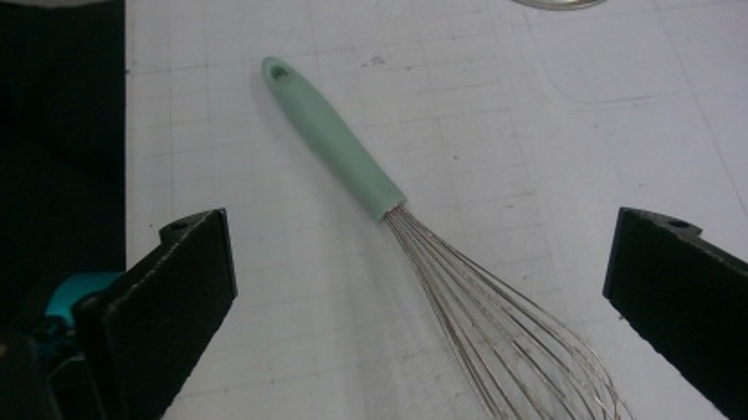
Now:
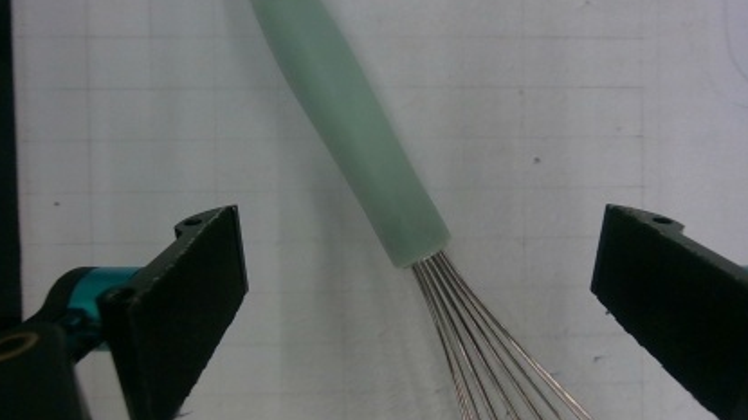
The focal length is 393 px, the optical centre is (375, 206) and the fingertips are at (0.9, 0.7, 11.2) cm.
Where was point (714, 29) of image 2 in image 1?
[540, 73]
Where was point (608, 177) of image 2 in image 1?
[501, 161]
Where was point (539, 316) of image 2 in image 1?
[479, 253]
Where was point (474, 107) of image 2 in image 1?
[411, 132]
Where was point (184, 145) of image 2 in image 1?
[231, 178]
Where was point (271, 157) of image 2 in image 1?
[287, 178]
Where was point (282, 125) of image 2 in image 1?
[293, 158]
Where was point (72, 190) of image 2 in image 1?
[160, 215]
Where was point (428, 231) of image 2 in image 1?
[390, 192]
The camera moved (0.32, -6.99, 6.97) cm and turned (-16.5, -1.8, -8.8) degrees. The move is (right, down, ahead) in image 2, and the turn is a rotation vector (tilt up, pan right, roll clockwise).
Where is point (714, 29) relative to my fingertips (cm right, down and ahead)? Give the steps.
Same point in image 1: (540, 73)
Lens distortion: small
Corrected for the turn = (540, 73) rotated by (16.5, 1.8, 8.8) degrees = (612, -39)
Parallax in x = 612 - 714 = -102 px
Pixels from centre = 612 - 375 = 237 px
Depth = (focal length * move right - pixels from centre * move ahead) / parallax = (393 * 0.32 - 237 * 6.97) / (-102) = (125.76 - 1651.89) / (-102) = -1526.13 / (-102) = 15.0 cm
Right of the camera = (x - centre x) * depth / focal length = (714 - 375) * 15.0 / 393 = 12.9 cm
Down from the camera = (y - centre y) * depth / focal length = (29 - 206) * 15.0 / 393 = -6.8 cm
From the fingertips = (right, down, depth) - fingertips = (12.9, -6.8, 15.0) - (0.9, 0.7, 11.2) = (12.0, -7.5, 3.8) cm
Would the fingertips close on that exact spot? no
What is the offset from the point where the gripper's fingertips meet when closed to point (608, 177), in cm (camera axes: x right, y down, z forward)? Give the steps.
Same point in image 1: (501, 161)
Lens distortion: small
Corrected for the turn = (501, 161) rotated by (16.5, 1.8, 8.8) degrees = (539, 62)
Parallax in y = 62 - 177 = -115 px
Pixels from centre = 62 - 206 = -144 px
Depth = (focal length * move down - pixels from centre * move ahead) / parallax = (393 * (-6.99) - (-144) * 6.97) / (-115) = (-2747.07 - (-1003.68)) / (-115) = -1743.39 / (-115) = 15.2 cm
Right of the camera = (x - centre x) * depth / focal length = (608 - 375) * 15.2 / 393 = 9.0 cm
Down from the camera = (y - centre y) * depth / focal length = (177 - 206) * 15.2 / 393 = -1.1 cm
From the fingertips = (right, down, depth) - fingertips = (9.0, -1.1, 15.2) - (0.9, 0.7, 11.2) = (8.1, -1.8, 4.0) cm
Would the fingertips close on that exact spot? no
